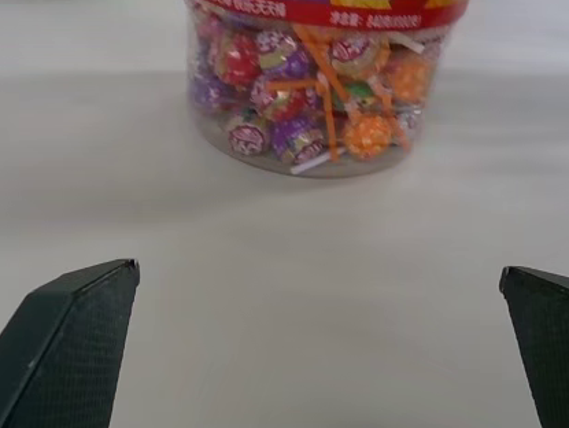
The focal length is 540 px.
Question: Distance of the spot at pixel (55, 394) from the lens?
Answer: About 6.4 centimetres from the camera.

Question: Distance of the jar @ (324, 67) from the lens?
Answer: About 23.3 centimetres from the camera.

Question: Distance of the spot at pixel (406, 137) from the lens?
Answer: About 26.8 centimetres from the camera.

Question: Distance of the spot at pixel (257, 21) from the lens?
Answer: About 22.9 centimetres from the camera.

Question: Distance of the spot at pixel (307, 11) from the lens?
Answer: About 21.8 centimetres from the camera.

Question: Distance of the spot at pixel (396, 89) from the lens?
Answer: About 24.1 centimetres from the camera.

